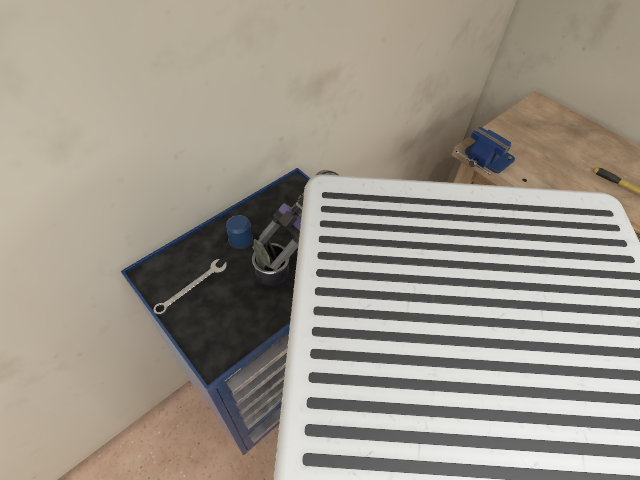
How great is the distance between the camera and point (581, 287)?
56.9cm

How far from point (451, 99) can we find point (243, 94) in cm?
126.8

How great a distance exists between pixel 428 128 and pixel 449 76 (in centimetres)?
26.7

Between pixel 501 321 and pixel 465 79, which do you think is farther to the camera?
pixel 465 79

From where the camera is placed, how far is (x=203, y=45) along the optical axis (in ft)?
3.25

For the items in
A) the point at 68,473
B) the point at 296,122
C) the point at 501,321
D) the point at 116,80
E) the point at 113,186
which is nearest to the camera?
the point at 501,321

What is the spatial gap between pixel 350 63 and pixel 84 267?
100.5 centimetres

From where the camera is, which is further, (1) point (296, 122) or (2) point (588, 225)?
(1) point (296, 122)

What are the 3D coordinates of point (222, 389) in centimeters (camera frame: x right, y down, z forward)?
(-25.8, 39.6, 113.7)

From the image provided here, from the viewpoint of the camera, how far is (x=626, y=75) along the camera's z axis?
5.664ft

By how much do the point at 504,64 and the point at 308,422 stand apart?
2139 millimetres

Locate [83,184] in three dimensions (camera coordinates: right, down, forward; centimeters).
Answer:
(-55.3, -13.0, 100.6)

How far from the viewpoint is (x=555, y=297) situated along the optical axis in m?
0.56

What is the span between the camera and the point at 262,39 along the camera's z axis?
109.4 centimetres

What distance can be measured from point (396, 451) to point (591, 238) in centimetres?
42.0

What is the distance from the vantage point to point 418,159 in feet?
7.39

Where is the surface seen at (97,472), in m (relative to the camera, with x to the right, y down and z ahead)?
(-0.933, 0.975, 1.802)

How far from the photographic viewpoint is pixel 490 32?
1.91 meters

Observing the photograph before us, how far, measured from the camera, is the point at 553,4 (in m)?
1.79

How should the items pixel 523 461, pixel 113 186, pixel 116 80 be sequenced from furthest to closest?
1. pixel 113 186
2. pixel 116 80
3. pixel 523 461

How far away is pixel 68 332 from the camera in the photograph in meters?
1.28

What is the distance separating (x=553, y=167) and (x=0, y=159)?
5.906ft

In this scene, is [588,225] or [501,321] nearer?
[501,321]
